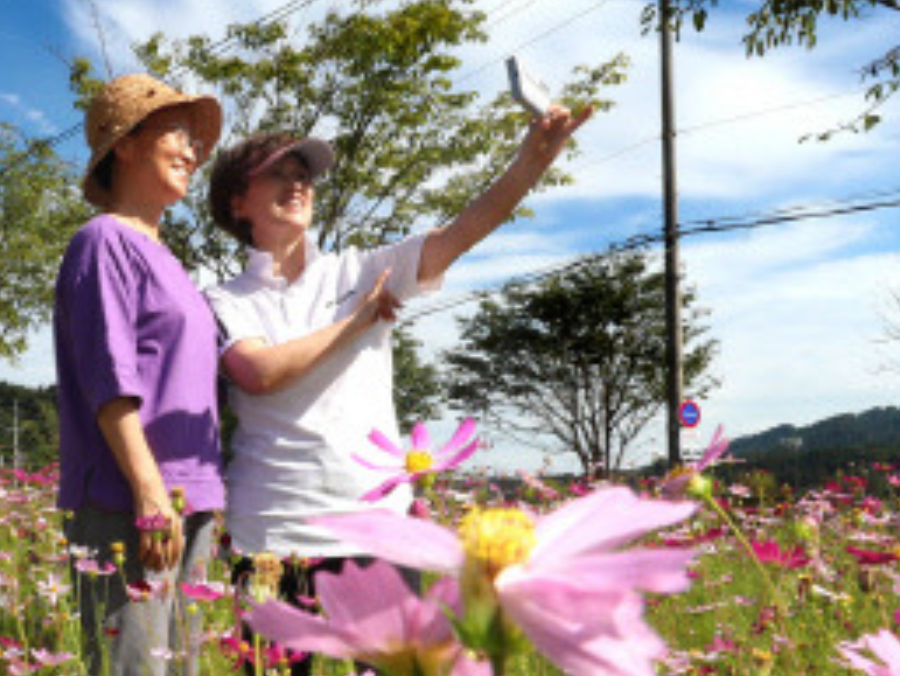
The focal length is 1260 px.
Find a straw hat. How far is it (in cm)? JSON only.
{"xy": [134, 110], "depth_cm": 290.5}
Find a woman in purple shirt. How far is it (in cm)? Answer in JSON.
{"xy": [134, 397], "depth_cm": 268.7}
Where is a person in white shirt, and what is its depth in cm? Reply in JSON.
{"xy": [320, 345], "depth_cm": 278.3}
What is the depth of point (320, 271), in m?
3.230
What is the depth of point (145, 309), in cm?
280.6
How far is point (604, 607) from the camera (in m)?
0.823
